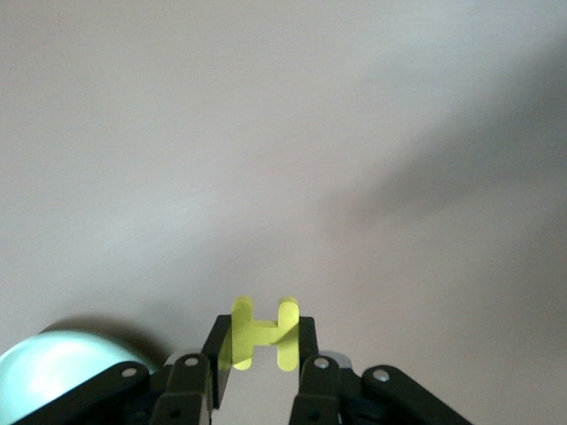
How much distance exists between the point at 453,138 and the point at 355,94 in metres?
0.084

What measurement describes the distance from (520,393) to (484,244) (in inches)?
5.70

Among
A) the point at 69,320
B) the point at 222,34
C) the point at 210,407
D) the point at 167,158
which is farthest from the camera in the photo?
the point at 69,320

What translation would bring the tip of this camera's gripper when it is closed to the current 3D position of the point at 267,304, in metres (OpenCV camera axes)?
(-0.006, 0.017, 0.147)

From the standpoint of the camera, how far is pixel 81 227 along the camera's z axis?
0.314 m

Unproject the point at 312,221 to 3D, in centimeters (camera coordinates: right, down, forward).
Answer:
(2.2, 0.5, 29.1)

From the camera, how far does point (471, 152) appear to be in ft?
0.876

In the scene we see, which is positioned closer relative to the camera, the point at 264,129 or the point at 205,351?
the point at 205,351

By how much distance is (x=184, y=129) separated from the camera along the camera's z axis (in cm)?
28.6

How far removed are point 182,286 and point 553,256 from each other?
1.039ft

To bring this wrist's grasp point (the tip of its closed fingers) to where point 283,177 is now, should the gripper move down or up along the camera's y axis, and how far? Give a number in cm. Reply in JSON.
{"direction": "up", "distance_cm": 9.5}

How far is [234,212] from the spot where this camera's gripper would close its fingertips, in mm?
151

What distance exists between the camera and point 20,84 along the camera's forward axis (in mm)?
292

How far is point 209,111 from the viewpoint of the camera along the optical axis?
281 millimetres

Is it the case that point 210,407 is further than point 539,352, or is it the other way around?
point 539,352

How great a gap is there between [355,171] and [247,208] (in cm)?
9.6

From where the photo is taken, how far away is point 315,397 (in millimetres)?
92

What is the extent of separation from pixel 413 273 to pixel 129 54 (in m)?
0.297

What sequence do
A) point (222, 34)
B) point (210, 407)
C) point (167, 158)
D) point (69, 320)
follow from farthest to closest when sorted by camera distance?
point (69, 320) → point (167, 158) → point (222, 34) → point (210, 407)

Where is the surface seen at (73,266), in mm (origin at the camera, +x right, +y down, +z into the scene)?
(-202, 47, 323)

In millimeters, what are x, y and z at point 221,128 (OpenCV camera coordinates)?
(-53, -72, 283)

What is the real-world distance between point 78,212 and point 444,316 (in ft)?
1.114

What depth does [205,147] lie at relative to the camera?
287 millimetres

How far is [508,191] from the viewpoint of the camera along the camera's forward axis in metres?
0.270

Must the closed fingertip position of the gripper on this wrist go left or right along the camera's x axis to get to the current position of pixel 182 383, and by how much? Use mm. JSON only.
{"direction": "left", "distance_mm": 21}

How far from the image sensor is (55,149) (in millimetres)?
301
